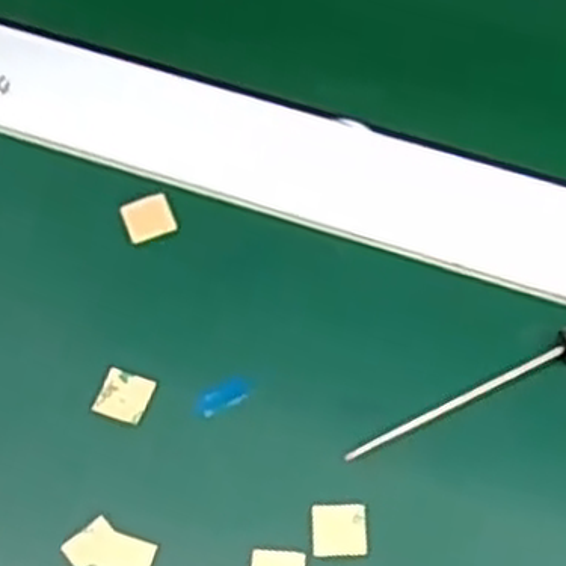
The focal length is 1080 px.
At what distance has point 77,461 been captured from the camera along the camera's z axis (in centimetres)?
32.3

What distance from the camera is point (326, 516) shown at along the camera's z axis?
313 millimetres

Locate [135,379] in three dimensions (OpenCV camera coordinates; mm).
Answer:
(-46, 30, 337)

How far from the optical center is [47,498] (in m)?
0.317

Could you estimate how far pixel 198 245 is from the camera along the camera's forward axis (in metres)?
0.361

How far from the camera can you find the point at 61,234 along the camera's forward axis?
36.5 centimetres

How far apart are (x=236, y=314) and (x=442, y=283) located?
67mm

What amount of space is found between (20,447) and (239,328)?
78mm

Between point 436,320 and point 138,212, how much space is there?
0.105 m

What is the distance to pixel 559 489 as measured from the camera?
312mm

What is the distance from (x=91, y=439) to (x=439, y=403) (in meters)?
0.108

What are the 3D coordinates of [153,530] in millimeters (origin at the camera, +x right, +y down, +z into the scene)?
(-38, 73, 313)

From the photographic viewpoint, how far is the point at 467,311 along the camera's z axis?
0.343 m

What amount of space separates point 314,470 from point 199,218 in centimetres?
9.7

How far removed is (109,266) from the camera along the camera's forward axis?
35.8cm

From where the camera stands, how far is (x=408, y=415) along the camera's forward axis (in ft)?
1.081

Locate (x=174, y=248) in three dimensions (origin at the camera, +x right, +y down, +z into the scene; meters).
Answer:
(-0.036, -0.011, 0.361)
